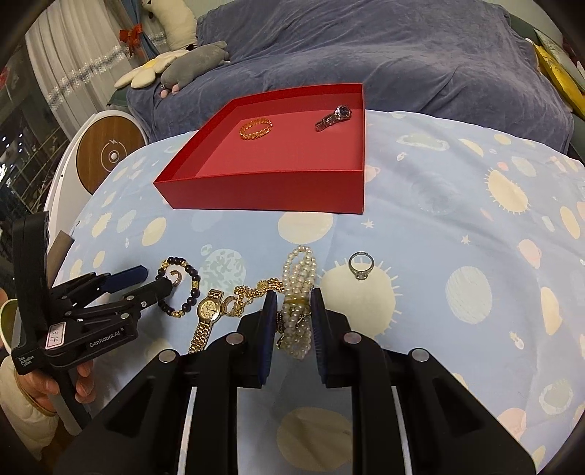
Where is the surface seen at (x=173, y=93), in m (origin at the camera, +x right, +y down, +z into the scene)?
(-0.621, -0.750, 0.874)

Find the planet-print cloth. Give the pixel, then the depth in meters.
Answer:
[457,227], 0.165 meters

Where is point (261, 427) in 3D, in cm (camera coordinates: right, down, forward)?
(-2.1, 13.1, 11.3)

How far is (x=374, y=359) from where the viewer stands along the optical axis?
0.064 meters

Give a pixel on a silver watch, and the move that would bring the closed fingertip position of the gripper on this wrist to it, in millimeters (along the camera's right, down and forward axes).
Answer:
[333, 117], offset (61, -217, 173)

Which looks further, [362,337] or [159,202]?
[159,202]

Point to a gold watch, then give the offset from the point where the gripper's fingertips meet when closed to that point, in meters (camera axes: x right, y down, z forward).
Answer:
(207, 316), offset (-0.072, 0.029, 0.039)

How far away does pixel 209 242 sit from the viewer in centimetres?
22.1

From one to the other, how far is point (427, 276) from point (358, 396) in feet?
0.436

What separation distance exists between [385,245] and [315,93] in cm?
28.7

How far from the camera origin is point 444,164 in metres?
0.208

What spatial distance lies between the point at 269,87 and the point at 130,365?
89.7 cm

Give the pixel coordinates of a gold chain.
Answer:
(252, 292)

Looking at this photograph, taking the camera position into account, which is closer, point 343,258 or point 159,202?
point 343,258

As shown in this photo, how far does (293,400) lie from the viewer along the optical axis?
122mm

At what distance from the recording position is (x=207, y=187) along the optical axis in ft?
0.715

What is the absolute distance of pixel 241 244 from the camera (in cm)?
21.0

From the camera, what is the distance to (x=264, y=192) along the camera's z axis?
204 mm

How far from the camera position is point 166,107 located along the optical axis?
88.4cm

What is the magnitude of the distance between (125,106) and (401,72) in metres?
1.381

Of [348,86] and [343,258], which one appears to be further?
[348,86]

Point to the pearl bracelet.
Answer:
(298, 278)

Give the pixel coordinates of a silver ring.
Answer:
[361, 265]
